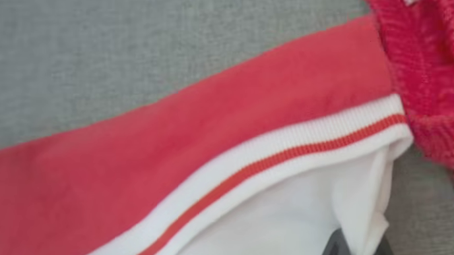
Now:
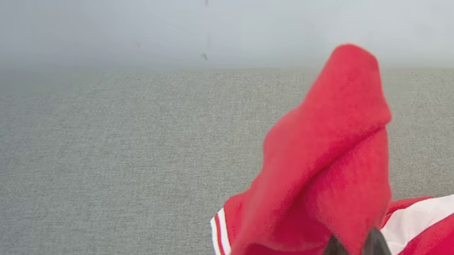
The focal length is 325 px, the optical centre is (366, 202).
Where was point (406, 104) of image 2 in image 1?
out of view
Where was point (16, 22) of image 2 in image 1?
out of view
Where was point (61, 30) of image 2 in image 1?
out of view
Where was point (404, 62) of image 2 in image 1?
out of view
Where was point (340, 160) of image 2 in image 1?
moved
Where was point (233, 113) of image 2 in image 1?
out of view
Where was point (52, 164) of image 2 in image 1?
out of view
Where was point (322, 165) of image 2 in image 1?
moved
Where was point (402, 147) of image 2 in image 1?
out of view
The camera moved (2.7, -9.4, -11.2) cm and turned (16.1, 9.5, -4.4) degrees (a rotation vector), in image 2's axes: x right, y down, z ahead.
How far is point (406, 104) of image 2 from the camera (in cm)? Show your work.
Match in image 1: out of view, so can't triangulate
Estimated depth: about 36.6 cm
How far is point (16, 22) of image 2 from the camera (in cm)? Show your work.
Match in image 1: out of view, so can't triangulate
Estimated depth: about 39.9 cm
